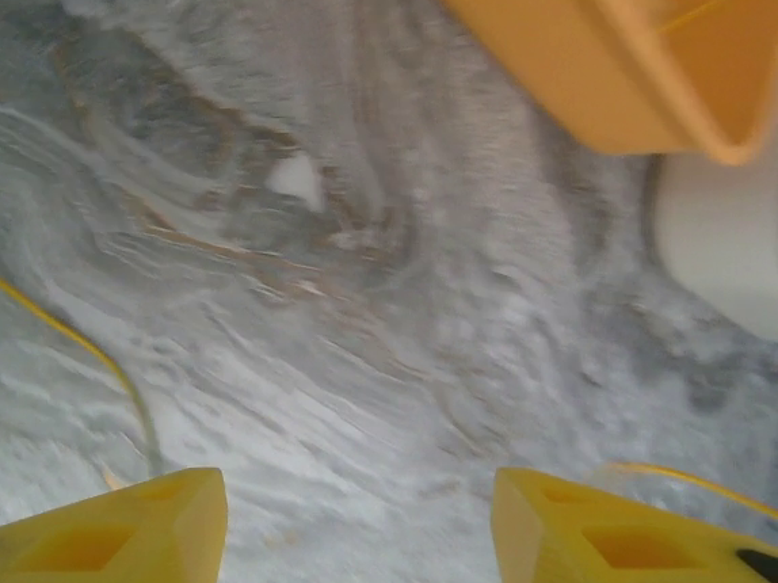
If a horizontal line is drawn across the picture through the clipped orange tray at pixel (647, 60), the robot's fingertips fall below it.
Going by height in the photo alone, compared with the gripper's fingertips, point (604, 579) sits lower.
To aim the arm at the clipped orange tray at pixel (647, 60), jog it 10 centimetres to the right and 7 centimetres up.
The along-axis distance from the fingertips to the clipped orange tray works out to 13 centimetres.
